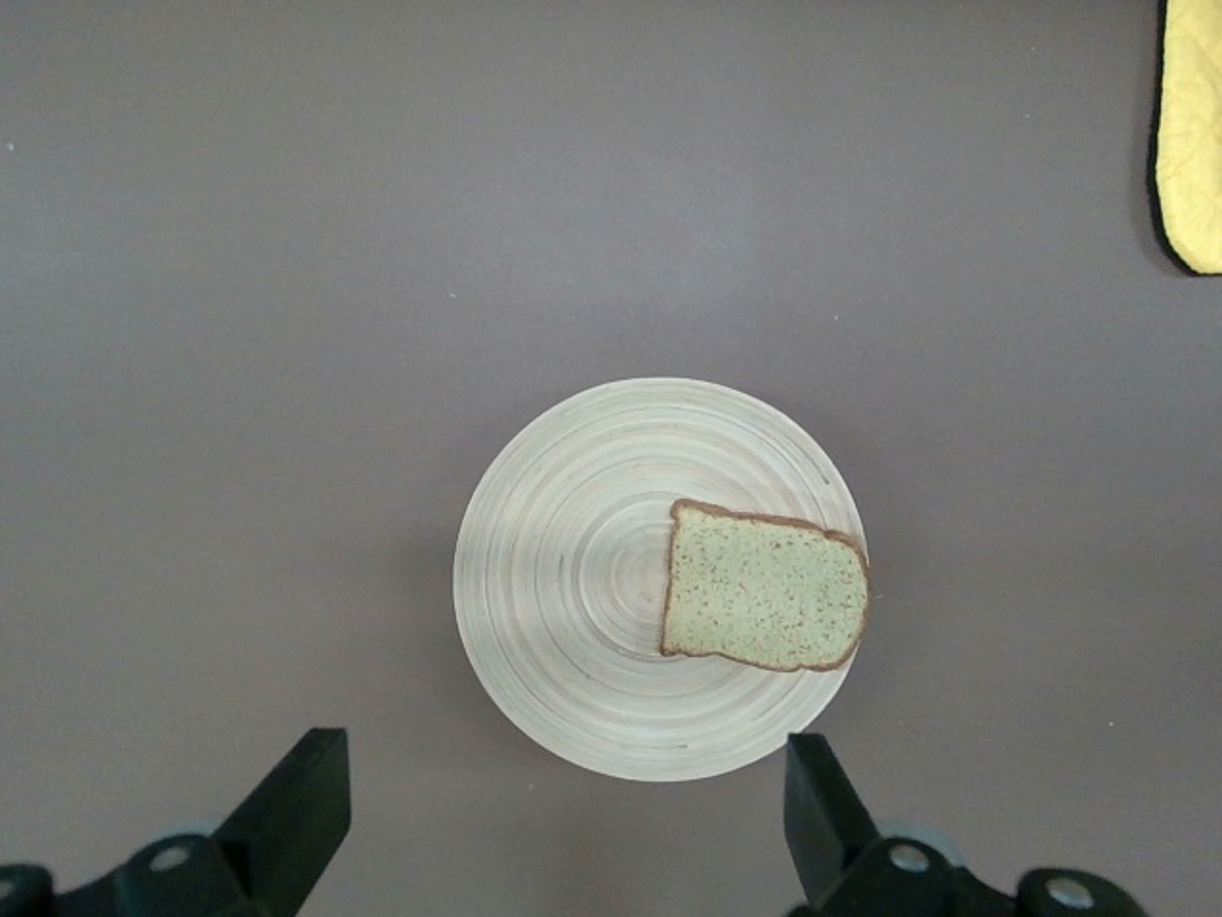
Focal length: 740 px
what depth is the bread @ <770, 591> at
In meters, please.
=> Maybe 0.518 m.
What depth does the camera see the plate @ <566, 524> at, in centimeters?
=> I'd say 54.7 cm.
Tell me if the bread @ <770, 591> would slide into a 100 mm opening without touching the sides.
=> No.
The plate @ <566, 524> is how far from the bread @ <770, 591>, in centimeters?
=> About 15.4 cm, straight-line.
